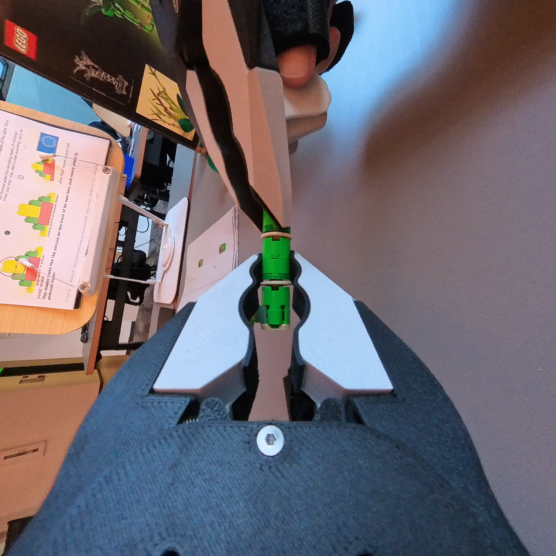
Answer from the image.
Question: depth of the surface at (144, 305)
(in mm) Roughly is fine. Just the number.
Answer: 3703

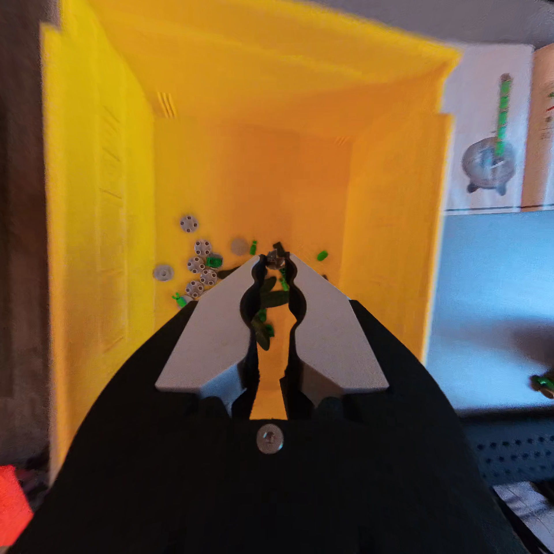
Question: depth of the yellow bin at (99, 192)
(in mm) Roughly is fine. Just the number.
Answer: 132

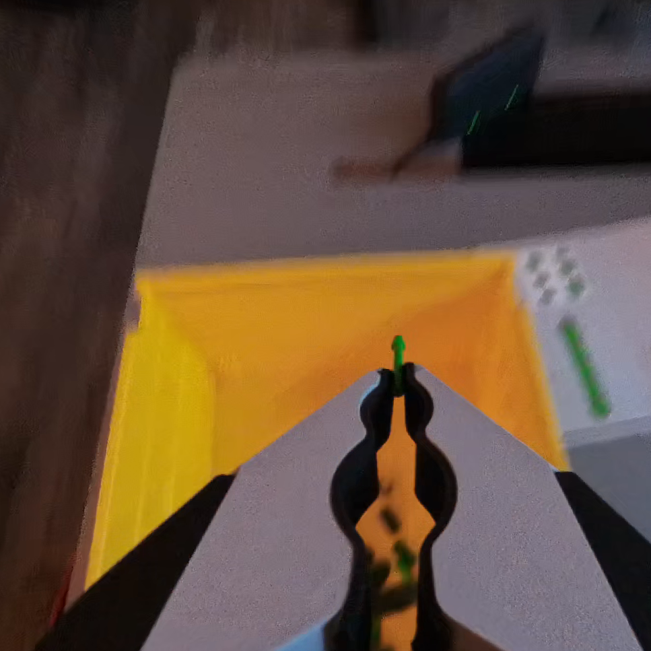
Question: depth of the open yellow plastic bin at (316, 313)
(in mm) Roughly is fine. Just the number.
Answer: 342

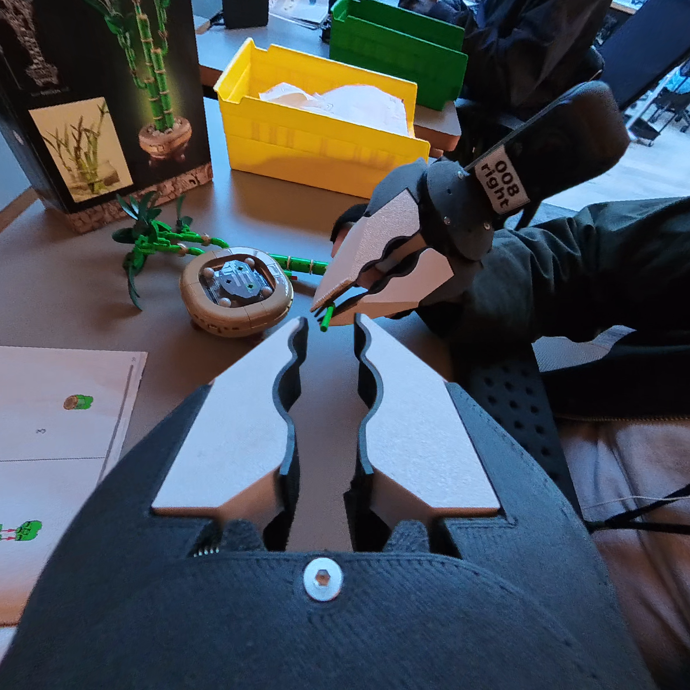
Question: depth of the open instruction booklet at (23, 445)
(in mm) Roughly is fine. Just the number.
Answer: 234

